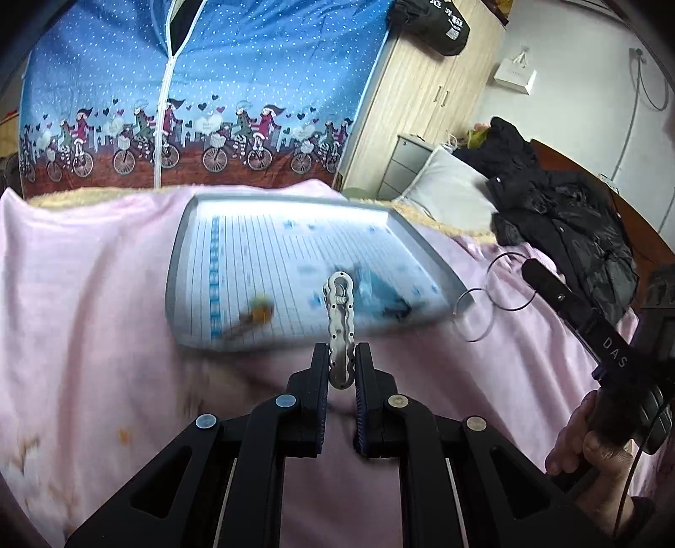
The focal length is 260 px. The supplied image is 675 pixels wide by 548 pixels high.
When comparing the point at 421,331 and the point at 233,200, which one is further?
the point at 233,200

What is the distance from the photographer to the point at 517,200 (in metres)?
0.64

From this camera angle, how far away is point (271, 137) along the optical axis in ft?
2.71

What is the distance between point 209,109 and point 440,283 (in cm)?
87.3

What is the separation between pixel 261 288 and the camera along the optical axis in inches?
10.48

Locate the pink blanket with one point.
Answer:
(84, 295)

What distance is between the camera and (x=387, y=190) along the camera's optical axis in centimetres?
123.2

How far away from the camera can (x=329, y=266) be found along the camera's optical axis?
0.33 m

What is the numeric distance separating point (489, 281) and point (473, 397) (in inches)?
9.44

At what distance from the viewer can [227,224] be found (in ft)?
1.08

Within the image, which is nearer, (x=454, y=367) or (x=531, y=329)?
(x=454, y=367)

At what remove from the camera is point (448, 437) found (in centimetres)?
6.1

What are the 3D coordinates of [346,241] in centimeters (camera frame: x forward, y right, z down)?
(38.4, 1.0, -6.4)

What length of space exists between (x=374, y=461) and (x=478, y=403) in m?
0.14

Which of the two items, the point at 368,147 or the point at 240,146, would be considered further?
the point at 368,147

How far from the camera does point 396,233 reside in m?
0.45

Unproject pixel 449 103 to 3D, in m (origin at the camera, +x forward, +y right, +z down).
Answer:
(1.037, 0.589, -0.963)

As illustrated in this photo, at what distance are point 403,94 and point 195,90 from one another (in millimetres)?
889
